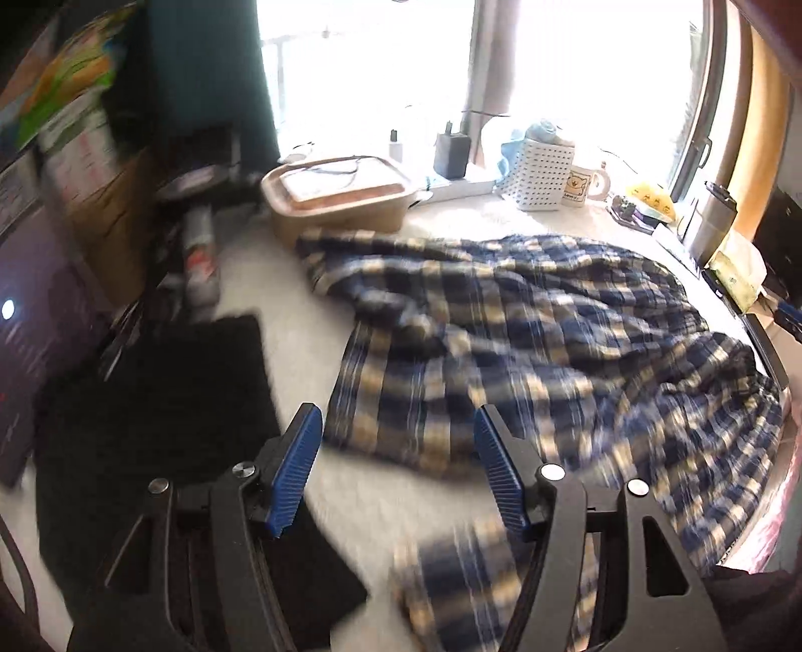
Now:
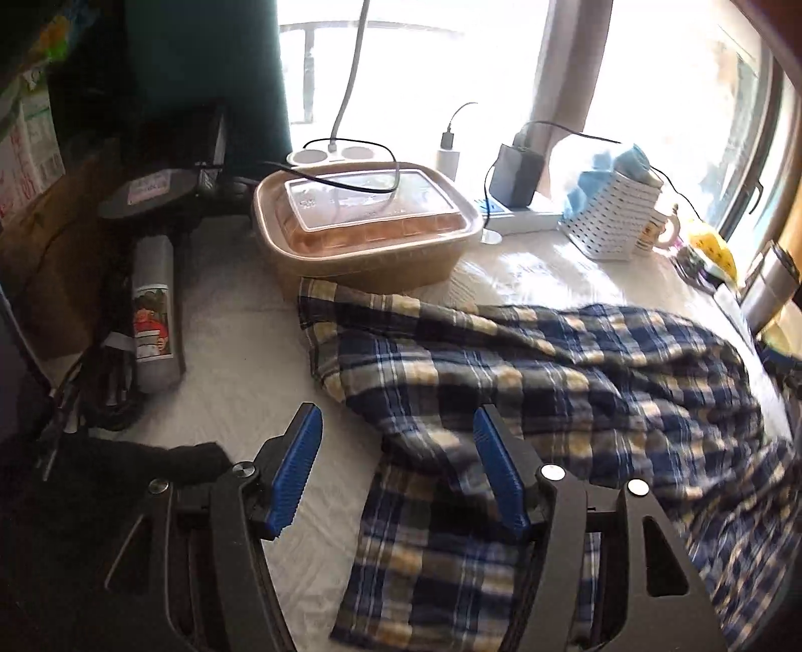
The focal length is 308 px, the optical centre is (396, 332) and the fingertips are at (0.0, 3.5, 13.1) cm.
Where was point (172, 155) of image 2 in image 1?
[204, 158]
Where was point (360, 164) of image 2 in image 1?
[331, 159]
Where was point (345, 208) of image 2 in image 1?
[323, 185]
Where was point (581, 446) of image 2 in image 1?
[495, 313]
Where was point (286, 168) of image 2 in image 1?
[282, 165]
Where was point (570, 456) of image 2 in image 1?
[487, 321]
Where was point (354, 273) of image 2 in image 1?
[331, 221]
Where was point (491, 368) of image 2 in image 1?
[419, 267]
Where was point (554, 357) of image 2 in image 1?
[470, 261]
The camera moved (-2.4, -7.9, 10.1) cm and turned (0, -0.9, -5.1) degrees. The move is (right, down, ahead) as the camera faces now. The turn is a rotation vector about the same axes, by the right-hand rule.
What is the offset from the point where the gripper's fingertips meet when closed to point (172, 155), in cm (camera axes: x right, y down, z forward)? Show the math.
Same point in image 1: (204, 158)
Lens distortion: too large to triangulate
Depth by eye ≈ 15.5 cm
Right of the camera ≈ -16.9 cm
Down from the camera ≈ -13.3 cm
From the fingertips = (right, down, depth) - fingertips = (-16.9, -13.3, 15.5) - (0.0, 3.5, 13.1) = (-16.9, -16.8, 2.4) cm
Between the fingers? no
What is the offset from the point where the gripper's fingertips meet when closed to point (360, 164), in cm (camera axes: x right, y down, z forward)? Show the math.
Same point in image 1: (331, 159)
Lens distortion: too large to triangulate
Depth by eye ≈ 23.7 cm
Right of the camera ≈ -3.2 cm
Down from the camera ≈ -14.6 cm
From the fingertips = (right, down, depth) - fingertips = (-3.2, -14.6, 23.7) - (0.0, 3.5, 13.1) = (-3.2, -18.1, 10.6) cm
Between the fingers? no
